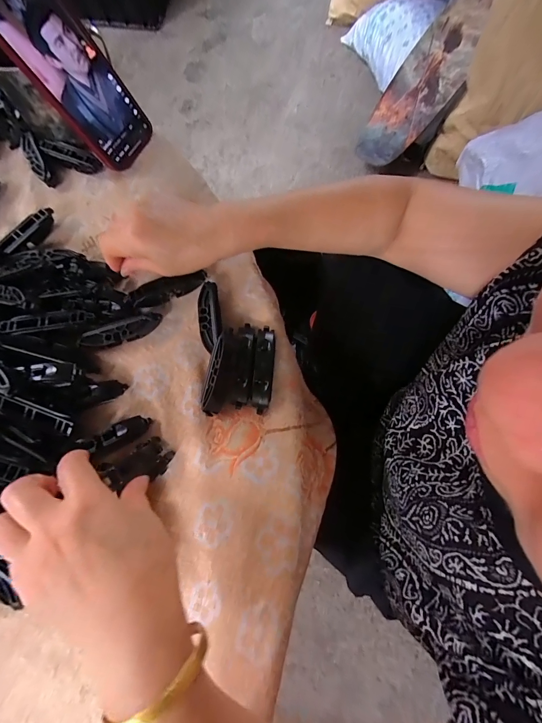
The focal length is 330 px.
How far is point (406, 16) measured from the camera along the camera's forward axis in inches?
48.79

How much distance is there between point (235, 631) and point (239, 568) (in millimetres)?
45

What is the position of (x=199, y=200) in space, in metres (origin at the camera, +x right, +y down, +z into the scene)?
(-0.081, -0.183, 0.371)

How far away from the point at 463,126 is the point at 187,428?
1.459m

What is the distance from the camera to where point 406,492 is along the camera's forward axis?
0.929 feet

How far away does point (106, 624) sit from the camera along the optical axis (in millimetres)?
164

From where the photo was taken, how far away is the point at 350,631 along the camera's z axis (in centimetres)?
91.0

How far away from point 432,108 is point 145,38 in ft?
3.530

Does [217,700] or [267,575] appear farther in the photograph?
[267,575]

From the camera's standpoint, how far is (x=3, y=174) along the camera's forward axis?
37.5 cm

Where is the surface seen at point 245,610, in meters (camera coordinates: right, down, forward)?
(-0.020, 0.202, 0.264)

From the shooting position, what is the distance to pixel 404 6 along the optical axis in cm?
123.8

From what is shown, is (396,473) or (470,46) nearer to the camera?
(396,473)

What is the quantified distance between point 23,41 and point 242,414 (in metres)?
0.374

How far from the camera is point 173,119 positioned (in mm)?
1180

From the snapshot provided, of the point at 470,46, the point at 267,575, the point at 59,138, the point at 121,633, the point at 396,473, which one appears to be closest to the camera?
the point at 121,633

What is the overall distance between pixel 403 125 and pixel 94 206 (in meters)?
1.277

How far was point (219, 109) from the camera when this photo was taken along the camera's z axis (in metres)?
1.203

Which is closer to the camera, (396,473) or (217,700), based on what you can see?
(217,700)

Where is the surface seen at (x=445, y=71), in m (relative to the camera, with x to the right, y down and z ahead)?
(0.628, -1.043, 1.172)

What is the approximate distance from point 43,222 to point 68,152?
0.297 ft

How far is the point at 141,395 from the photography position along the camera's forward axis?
312mm

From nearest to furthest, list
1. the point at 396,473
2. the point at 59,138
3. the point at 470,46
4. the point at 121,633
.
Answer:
1. the point at 121,633
2. the point at 396,473
3. the point at 59,138
4. the point at 470,46
